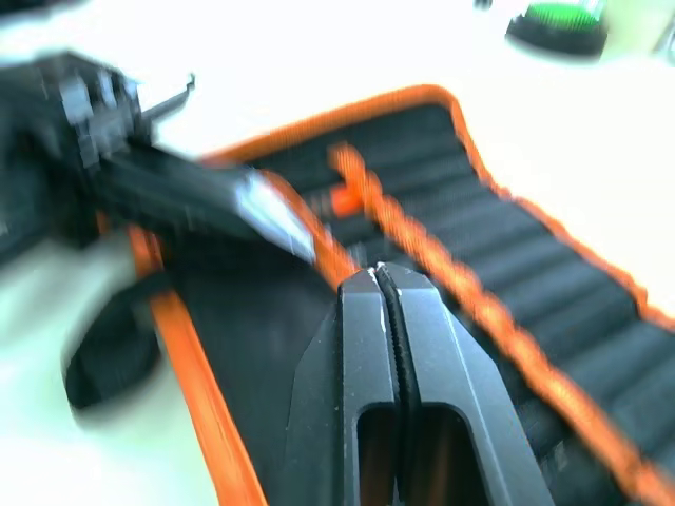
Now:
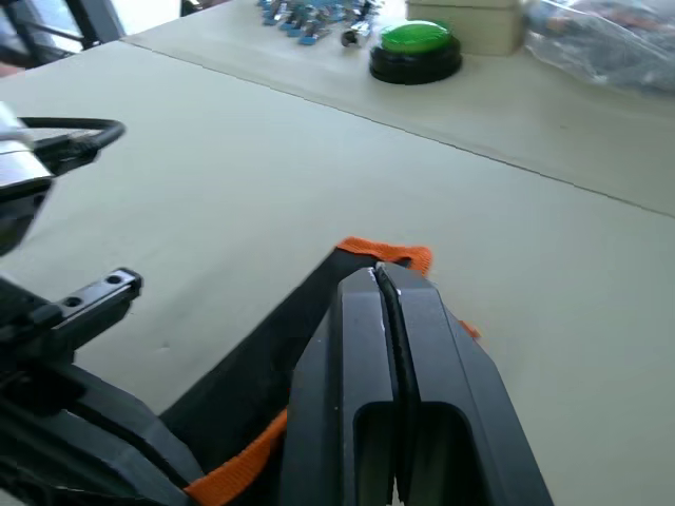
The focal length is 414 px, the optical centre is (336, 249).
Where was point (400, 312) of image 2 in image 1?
on the gripper
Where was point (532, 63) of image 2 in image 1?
out of view
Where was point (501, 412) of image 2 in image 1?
on the gripper
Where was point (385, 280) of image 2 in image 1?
on the gripper
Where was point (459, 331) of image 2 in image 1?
on the gripper
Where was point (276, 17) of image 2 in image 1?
out of view
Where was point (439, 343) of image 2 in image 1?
on the gripper
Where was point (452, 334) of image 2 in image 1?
on the gripper
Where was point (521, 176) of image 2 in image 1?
out of view
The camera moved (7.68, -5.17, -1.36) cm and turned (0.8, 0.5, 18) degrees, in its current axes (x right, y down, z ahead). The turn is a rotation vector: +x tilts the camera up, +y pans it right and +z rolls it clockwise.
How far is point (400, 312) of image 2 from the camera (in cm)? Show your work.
In image 1: it moves with the camera, so can't triangulate
Estimated depth ≈ 7.2 cm
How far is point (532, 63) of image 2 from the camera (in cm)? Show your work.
In image 1: out of view, so can't triangulate
Estimated depth ≈ 35.4 cm
